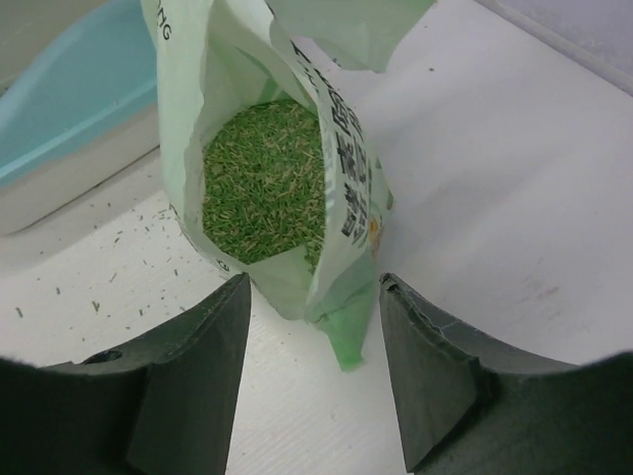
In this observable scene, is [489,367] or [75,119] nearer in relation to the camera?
[489,367]

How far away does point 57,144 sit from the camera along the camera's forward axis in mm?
375

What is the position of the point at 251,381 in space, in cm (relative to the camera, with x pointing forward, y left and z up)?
(34.2, 5.6, -12.4)

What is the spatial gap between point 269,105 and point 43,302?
0.316 metres

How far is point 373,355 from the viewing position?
1.108ft

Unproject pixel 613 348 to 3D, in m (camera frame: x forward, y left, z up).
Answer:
(0.313, -0.237, -0.088)

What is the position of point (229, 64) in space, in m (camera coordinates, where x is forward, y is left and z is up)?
(0.264, 0.058, 0.115)

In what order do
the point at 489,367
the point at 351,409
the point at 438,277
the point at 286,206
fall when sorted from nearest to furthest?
the point at 489,367
the point at 286,206
the point at 351,409
the point at 438,277

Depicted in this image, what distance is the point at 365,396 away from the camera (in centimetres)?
32.4

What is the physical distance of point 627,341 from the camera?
1.028 feet

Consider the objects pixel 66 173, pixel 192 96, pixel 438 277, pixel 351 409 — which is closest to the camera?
pixel 192 96

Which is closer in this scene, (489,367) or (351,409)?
(489,367)

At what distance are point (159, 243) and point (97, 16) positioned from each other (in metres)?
0.216

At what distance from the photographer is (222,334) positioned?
10.4 centimetres

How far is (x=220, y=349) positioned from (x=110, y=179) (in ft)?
1.449

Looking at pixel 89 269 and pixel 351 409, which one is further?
pixel 89 269

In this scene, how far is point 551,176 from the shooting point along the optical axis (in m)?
0.390

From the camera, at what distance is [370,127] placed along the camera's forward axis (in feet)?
1.481

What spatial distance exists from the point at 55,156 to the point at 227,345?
369 millimetres

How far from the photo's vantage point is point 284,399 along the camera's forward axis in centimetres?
33.2

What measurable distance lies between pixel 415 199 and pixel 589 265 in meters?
0.164

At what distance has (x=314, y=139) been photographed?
0.966 feet

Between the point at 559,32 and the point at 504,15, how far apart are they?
76mm
